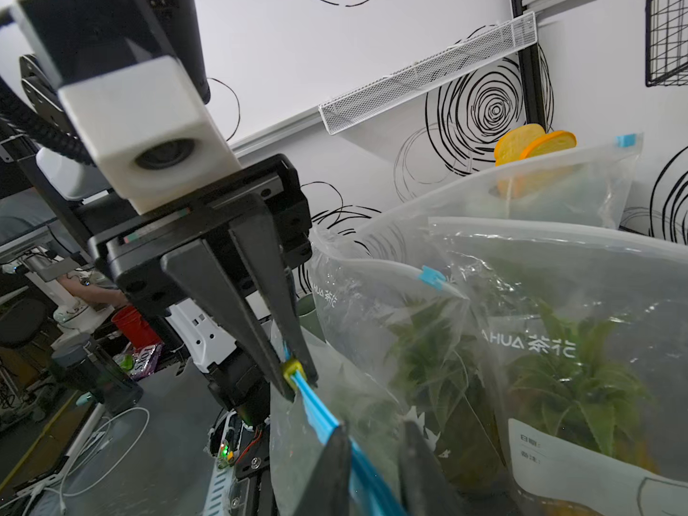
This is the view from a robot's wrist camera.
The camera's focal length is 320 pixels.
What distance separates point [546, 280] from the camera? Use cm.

19.0 cm

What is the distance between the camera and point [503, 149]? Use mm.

540 mm

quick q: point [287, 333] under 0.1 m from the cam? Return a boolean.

False

